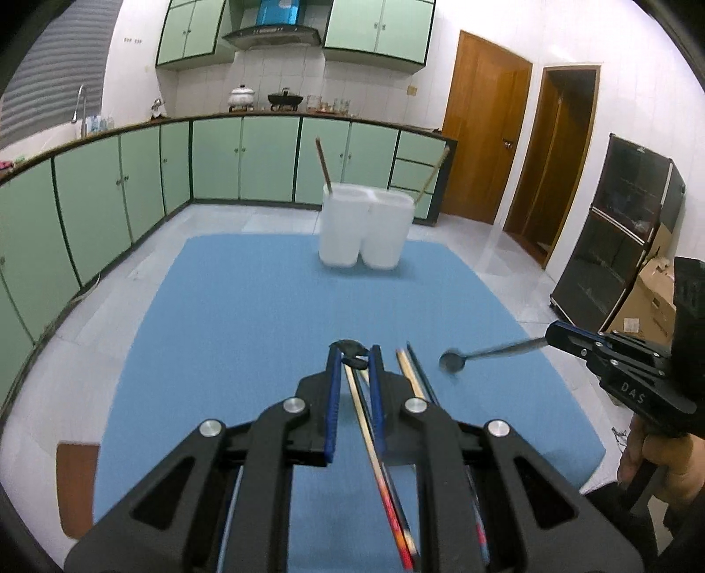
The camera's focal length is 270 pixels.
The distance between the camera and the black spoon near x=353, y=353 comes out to 4.9 inches.
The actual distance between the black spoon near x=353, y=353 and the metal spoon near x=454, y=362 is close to 8.5 inches.
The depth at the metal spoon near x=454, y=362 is 11.7 inches.
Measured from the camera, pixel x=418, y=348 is 12.8 inches away.
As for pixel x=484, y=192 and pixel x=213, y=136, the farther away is pixel x=484, y=192.
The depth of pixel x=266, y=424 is 2.7 inches.
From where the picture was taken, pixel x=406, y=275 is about 18.5 inches away.
